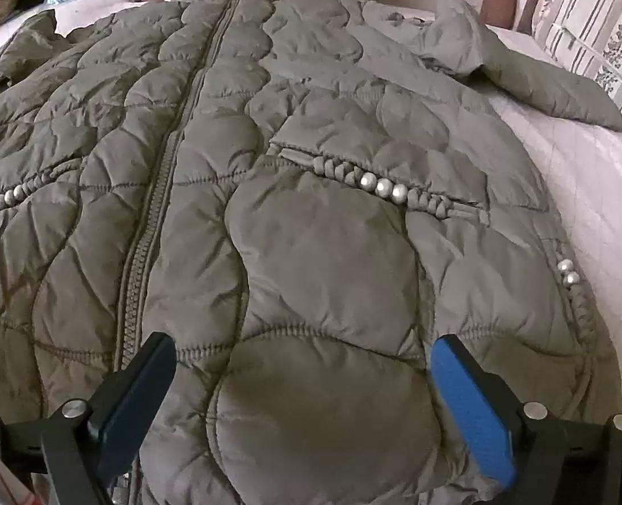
depth order the sleeve at 536,80 vs the point at 137,189 - farther: the sleeve at 536,80
sensor-to-olive quilted puffer jacket at 252,165 distance: 8 inches
the point at 574,161 vs the point at 347,235 closest: the point at 347,235
the point at 54,228 depth estimate: 6 inches
more distant: the point at 83,398 or the point at 96,266: the point at 96,266
the point at 88,177 distance from viewpoint: 7 inches
